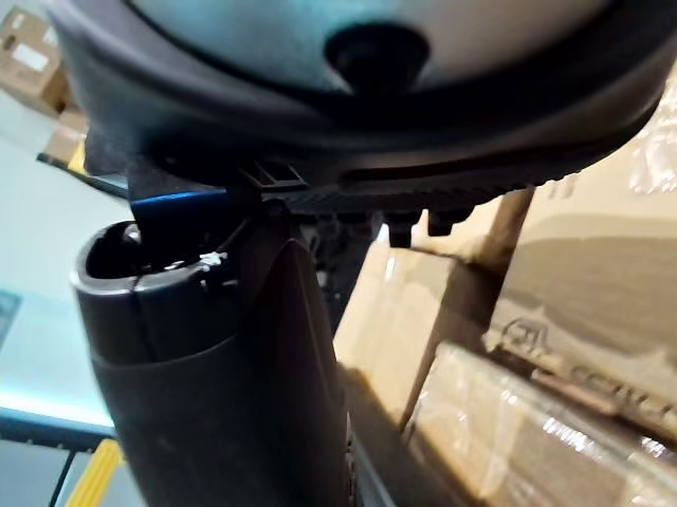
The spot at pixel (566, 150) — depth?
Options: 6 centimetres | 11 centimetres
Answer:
6 centimetres
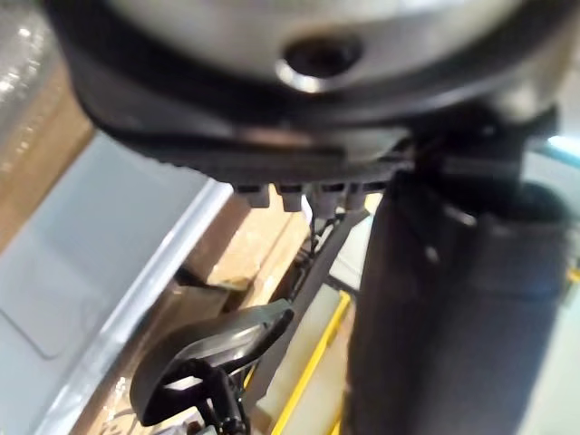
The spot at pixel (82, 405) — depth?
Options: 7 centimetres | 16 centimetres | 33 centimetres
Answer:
33 centimetres
